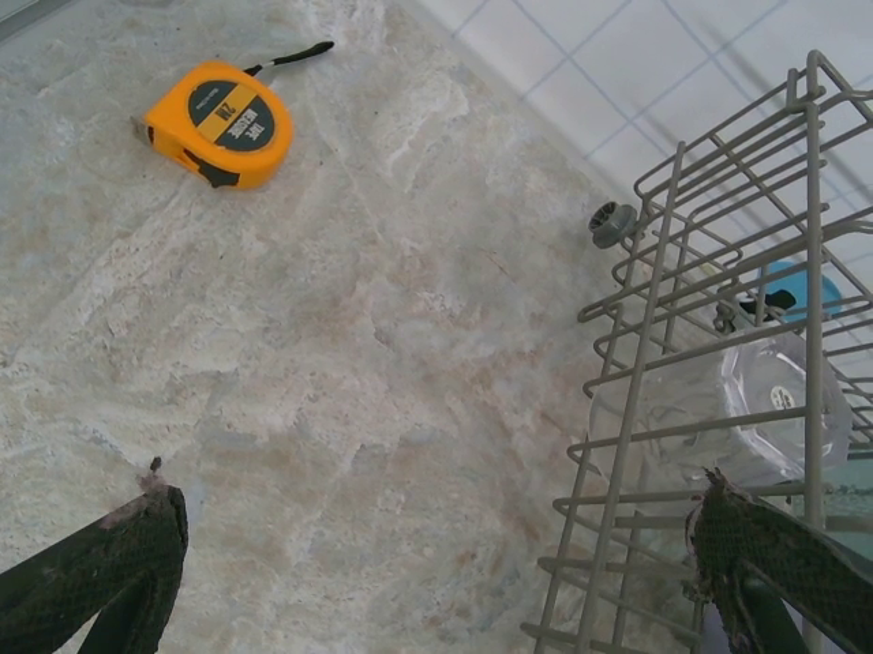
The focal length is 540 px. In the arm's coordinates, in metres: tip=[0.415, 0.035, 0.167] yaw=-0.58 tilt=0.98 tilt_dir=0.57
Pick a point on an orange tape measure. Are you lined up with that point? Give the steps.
Orange tape measure: at (223, 126)
Spot straight below the gripper: (242, 531)
Error right in the image: about -0.037 m
Error up in the image: about 0.183 m
Image right, in the arm's axes = (cos(yaw), sin(yaw)) = (cos(-0.58), sin(-0.58)) = (0.836, -0.548)
Image up, in the arm's axes = (-sin(yaw), cos(yaw)) = (0.548, 0.836)
Move = error right * image right + error up * image up = -0.037 * (0.836, -0.548) + 0.183 * (0.548, 0.836) = (0.069, 0.173) m
Goal = tip + move = (0.415, 0.035) + (0.069, 0.173) = (0.484, 0.208) m
Distance to move = sqrt(0.069^2 + 0.173^2) = 0.186 m
Lined up (within 0.02 m)? 0.186 >= 0.02, so no
